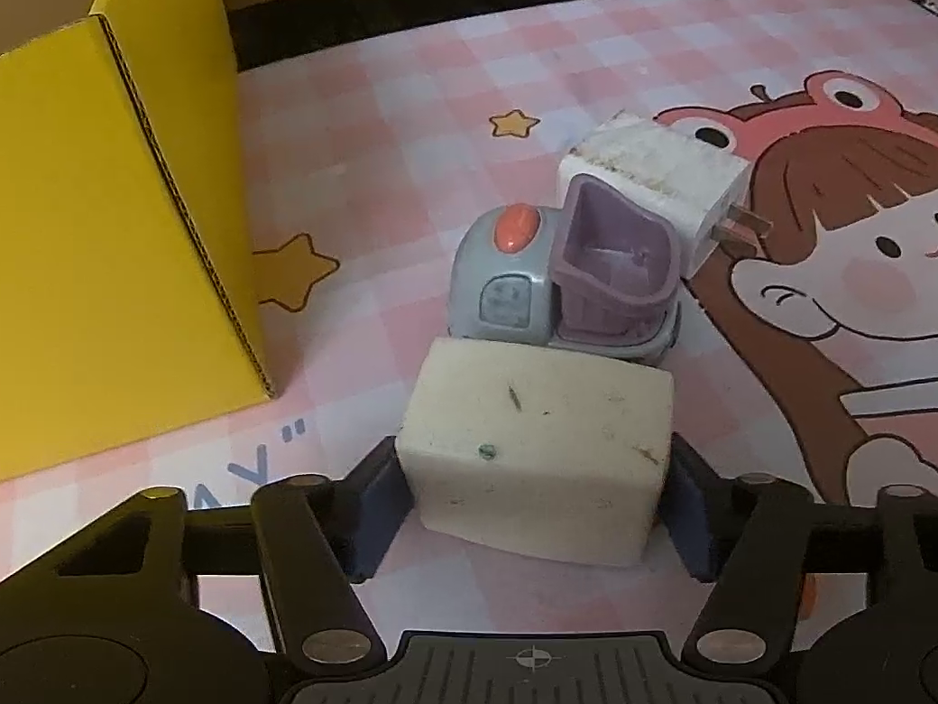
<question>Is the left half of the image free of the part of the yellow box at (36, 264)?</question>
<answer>no</answer>
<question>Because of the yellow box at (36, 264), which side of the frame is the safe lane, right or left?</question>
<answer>right</answer>
